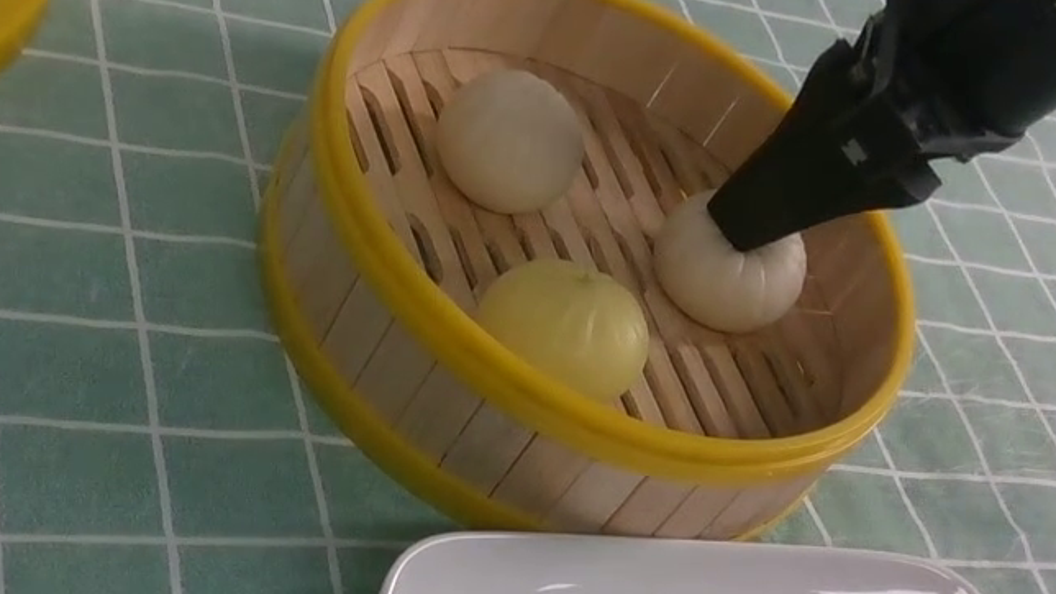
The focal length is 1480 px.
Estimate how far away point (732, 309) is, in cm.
52.1
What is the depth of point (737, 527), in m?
0.480
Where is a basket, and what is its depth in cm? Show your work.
Position in the image: (684, 463)
Endpoints: (323, 62), (817, 477)
Apparent span = √((817 − 323)² + (477 − 62)²) = 645 px
Real span ≈ 20.2 cm
Depth = focal length × real span ÷ apparent span = 1480 × 20.2 ÷ 645 = 46.4 cm
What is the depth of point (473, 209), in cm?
52.0
